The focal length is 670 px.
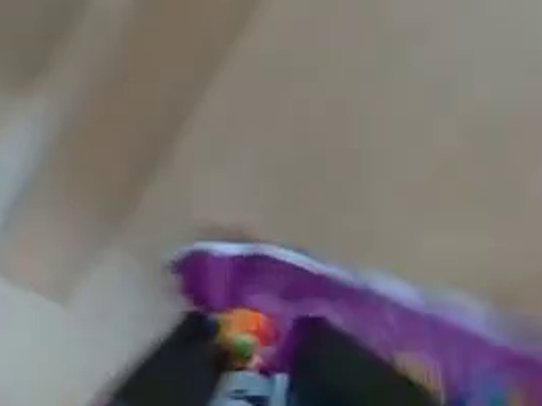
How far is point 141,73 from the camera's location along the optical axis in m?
0.08

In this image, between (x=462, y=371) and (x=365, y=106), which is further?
(x=462, y=371)

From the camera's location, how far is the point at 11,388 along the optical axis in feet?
0.35

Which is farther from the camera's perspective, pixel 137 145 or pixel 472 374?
pixel 472 374

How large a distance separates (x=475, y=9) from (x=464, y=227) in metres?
0.03

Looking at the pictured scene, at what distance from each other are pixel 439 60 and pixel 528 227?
31mm

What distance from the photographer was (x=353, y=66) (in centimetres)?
8.6

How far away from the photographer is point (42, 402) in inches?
4.26

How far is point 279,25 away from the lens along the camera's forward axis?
0.08 meters

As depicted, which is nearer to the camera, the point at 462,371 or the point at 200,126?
the point at 200,126

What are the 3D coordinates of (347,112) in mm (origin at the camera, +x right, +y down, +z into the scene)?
(10, -12, 89)

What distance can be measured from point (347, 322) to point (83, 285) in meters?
0.04

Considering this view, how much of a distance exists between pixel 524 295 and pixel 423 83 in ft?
0.14

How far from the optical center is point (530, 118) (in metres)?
0.09

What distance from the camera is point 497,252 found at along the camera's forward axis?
10.5 centimetres

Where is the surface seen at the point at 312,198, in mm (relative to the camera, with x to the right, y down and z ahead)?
(5, -1, 93)

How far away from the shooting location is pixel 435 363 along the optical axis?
0.11 metres

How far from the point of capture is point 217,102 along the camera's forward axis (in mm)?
85

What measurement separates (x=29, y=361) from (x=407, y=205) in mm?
63

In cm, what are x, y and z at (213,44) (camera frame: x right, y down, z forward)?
(-0.7, -1.9, 8.2)

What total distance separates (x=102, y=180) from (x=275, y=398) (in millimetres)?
41
